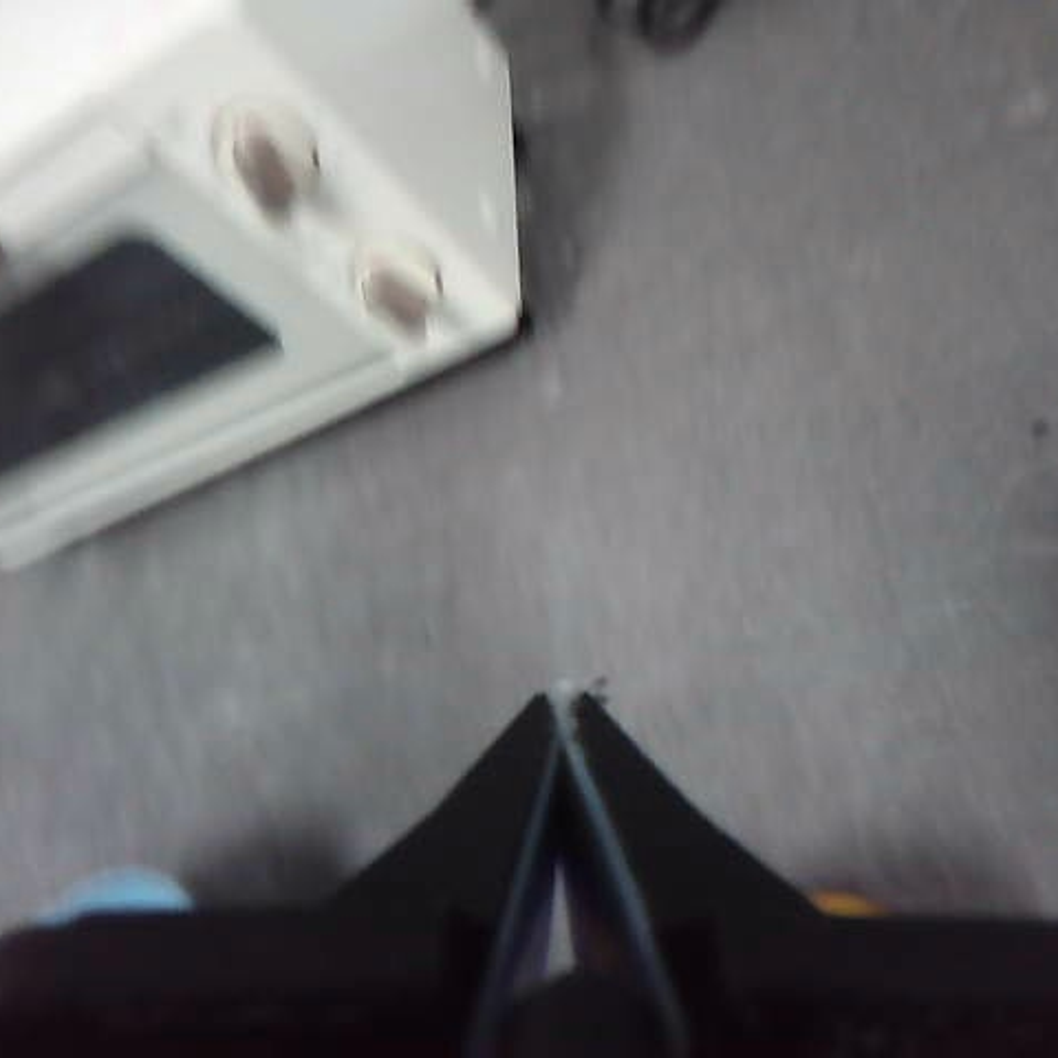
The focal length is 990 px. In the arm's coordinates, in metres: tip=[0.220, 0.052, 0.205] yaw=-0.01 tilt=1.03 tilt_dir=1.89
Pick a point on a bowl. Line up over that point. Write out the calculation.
Bowl: at (122, 891)
Spot straight below the gripper: (879, 958)
Error right in the image ≈ -0.265 m
Error up in the image ≈ 0.035 m
Image right, in the arm's axes = (cos(yaw), sin(yaw)) = (cos(-0.01), sin(-0.01)) = (1.000, -0.010)
Image up, in the arm's axes = (-sin(yaw), cos(yaw)) = (0.010, 1.000)
Move = error right × image right + error up × image up = -0.265 × (1.000, -0.010) + 0.035 × (0.010, 1.000) = (-0.265, 0.038) m
Target = tip + move = (0.220, 0.052) + (-0.265, 0.038) = (-0.045, 0.090) m
Length of the move = √((-0.265)² + 0.038²) = 0.268 m
Lined up to begin with (within 0.02 m)? 0.268 ≥ 0.02, so no
